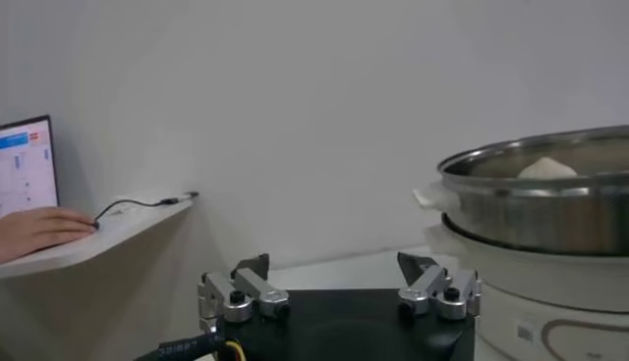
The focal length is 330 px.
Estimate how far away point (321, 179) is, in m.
0.74
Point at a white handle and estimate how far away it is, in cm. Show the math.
Position in the image: (435, 197)
Edge pixels: (419, 204), (453, 193)
Span in the image = sqrt((453 - 419)**2 + (204 - 193)**2) = 36 px
Real span ~ 4.1 cm
Depth = focal length * real span / span in the image = 330 * 4.1 / 36 = 37.6 cm
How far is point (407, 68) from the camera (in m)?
0.67
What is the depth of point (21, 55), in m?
0.76
